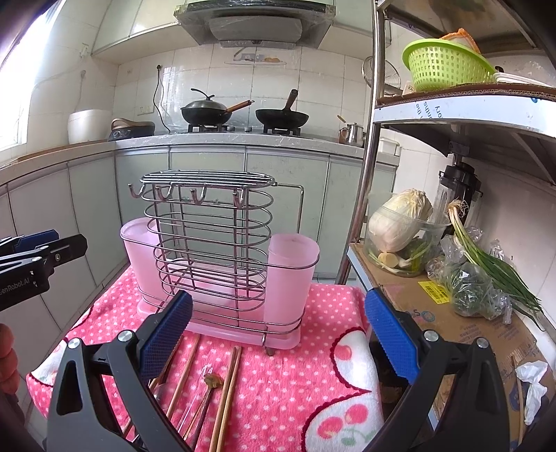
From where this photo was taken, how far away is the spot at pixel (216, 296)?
13.0 in
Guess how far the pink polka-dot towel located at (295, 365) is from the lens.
10.3 in
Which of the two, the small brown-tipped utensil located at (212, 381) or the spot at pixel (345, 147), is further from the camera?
The spot at pixel (345, 147)
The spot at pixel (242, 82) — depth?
49.2 in
